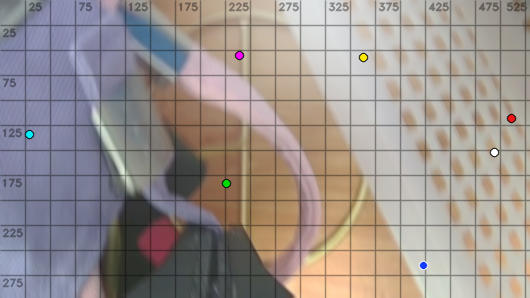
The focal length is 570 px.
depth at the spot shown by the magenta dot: 12.0 inches
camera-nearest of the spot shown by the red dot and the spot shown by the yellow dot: The spot shown by the yellow dot
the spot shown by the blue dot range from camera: 6.7 inches
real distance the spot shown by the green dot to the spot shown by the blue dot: 6.6 inches
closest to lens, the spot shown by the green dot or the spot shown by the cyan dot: The spot shown by the cyan dot
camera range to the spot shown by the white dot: 8.2 inches
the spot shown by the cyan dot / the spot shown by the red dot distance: 7.2 inches
